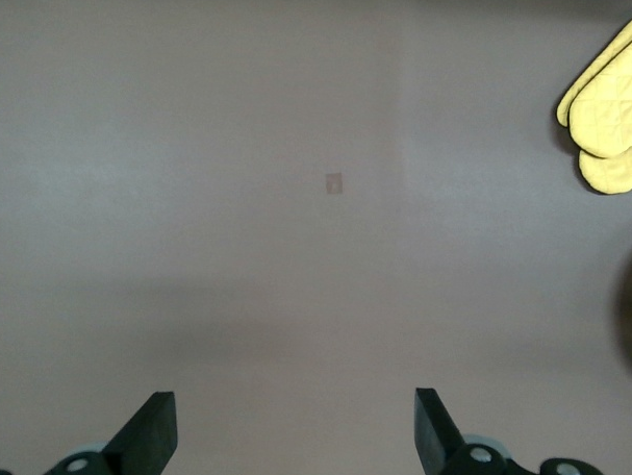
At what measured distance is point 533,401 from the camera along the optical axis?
1.913ft

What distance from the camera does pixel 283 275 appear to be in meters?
0.590

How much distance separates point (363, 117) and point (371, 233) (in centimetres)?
16.7

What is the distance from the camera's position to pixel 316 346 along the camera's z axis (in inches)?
23.29

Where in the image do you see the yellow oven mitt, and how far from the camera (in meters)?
(611, 111), 0.536 meters

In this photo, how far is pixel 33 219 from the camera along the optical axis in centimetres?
60.0

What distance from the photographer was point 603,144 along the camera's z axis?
540 mm

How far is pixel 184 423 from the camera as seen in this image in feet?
1.976

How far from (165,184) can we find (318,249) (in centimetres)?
24.2

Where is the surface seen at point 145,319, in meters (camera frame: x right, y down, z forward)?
(-0.253, 0.122, 0.599)

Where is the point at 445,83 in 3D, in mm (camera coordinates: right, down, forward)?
(184, -219, 573)

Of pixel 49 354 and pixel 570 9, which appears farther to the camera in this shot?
pixel 49 354

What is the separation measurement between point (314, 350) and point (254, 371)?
0.095 metres

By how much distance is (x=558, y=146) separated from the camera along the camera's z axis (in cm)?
57.0

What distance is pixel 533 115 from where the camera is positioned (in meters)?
0.570

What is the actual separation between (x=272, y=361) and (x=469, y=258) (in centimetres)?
32.5
